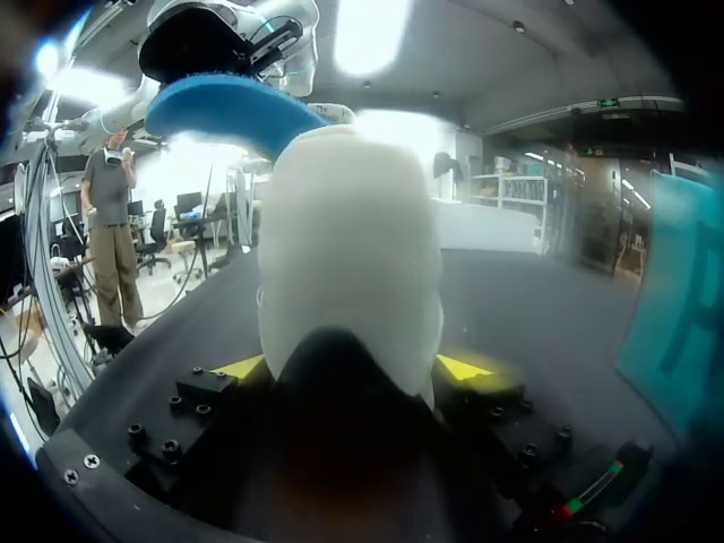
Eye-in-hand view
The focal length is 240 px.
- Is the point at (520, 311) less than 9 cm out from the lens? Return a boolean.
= False
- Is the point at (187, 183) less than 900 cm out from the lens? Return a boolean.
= True
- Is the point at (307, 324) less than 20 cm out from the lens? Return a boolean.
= True
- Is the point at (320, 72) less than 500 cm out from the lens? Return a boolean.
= True
